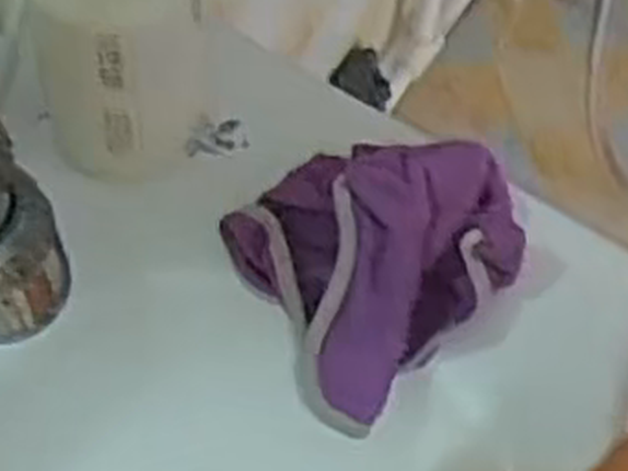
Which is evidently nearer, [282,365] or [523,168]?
[282,365]

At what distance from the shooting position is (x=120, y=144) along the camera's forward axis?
53.8 cm

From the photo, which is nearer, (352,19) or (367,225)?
(367,225)

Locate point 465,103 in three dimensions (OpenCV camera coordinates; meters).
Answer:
(0.185, -0.163, 1.503)

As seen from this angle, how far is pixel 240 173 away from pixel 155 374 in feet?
0.340

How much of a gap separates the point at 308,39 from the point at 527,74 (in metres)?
0.433

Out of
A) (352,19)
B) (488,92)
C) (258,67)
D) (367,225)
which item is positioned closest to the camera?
(367,225)

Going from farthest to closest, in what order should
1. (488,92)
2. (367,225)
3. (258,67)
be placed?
(488,92), (258,67), (367,225)

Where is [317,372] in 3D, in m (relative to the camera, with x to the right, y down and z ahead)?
(0.001, 0.060, 0.541)

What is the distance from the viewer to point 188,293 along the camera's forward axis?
1.832 feet

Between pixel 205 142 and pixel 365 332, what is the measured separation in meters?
0.125

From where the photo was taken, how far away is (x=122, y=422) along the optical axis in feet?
1.882

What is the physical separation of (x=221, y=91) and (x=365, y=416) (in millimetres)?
170

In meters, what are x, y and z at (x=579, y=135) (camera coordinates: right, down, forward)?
(0.332, -0.128, 1.551)

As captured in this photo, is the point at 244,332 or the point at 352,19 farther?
the point at 352,19

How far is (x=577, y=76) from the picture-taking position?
1.525 meters

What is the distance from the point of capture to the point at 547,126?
5.070 feet

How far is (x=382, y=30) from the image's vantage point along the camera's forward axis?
1255 mm

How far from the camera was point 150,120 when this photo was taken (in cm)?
57.2

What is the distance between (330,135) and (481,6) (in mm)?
947

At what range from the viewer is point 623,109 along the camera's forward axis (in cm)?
164.4

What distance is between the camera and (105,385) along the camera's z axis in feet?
1.847
